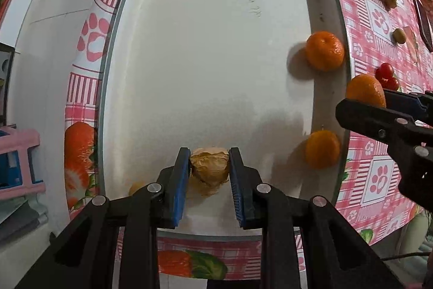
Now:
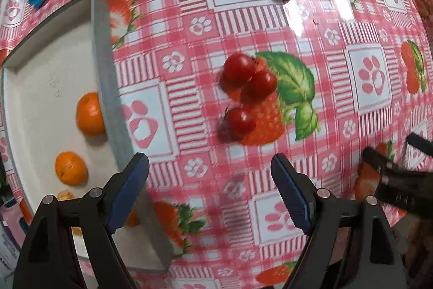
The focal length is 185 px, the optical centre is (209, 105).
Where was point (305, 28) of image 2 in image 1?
[401, 65]
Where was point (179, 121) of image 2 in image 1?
hidden
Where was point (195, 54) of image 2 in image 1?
[366, 51]
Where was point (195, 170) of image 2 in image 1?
hidden
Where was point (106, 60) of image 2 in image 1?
[331, 20]
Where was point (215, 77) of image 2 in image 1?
[374, 70]
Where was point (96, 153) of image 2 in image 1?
[295, 87]
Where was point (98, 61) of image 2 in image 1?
[340, 17]
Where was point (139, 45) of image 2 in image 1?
hidden
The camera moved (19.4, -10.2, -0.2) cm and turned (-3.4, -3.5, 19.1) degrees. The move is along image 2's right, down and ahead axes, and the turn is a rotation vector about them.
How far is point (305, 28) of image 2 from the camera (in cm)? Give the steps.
In image 1: (401, 65)
Lens distortion: too large to triangulate
Depth by eye ≈ 14.8 cm
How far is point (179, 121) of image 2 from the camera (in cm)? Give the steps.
In image 1: hidden, so can't triangulate
Depth by eye ≈ 15.6 cm
